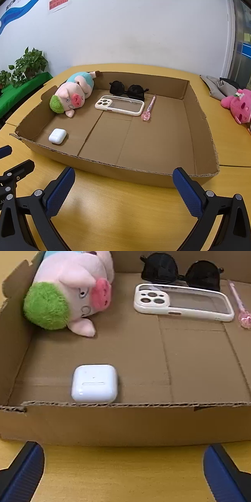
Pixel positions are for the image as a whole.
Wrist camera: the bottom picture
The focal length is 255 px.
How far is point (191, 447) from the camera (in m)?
0.22
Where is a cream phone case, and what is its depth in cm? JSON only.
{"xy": [183, 303], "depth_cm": 36.7}
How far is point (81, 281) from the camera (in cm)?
26.6
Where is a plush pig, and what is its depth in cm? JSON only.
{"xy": [76, 284], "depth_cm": 26.7}
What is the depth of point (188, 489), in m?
0.19
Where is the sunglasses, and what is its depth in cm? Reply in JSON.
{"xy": [204, 275], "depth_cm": 39.1}
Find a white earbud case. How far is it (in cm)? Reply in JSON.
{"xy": [95, 384], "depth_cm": 23.1}
